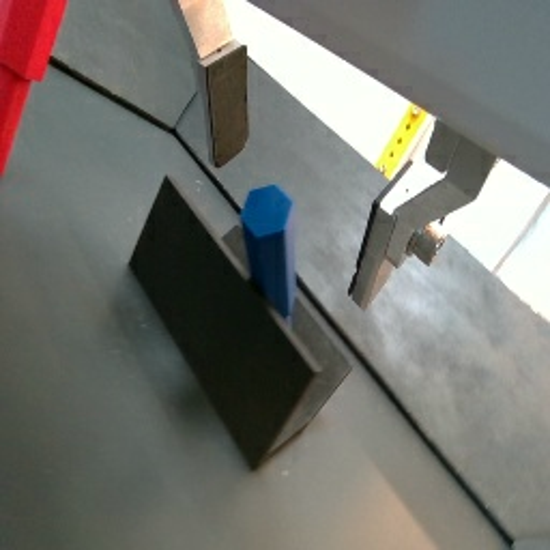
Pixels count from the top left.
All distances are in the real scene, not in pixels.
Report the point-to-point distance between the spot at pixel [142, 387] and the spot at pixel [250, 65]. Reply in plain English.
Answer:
I get 22.0 in.
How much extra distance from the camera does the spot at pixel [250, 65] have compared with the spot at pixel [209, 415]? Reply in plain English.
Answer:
The spot at pixel [250, 65] is 17.3 in farther back.
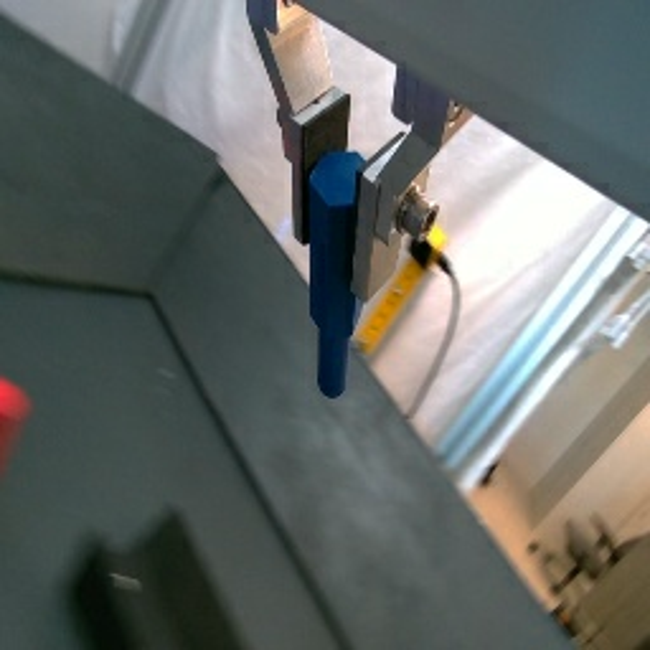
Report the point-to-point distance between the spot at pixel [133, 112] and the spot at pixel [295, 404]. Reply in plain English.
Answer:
I get 14.8 in.
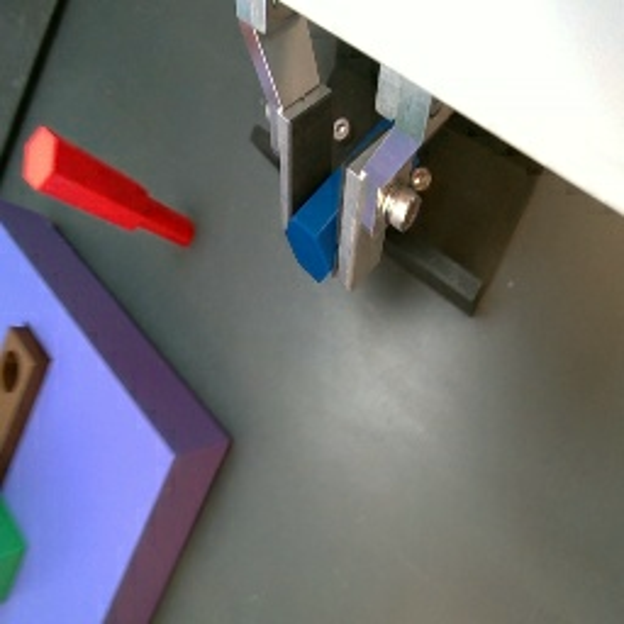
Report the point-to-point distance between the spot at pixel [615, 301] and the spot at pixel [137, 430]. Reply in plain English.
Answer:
I get 9.2 in.
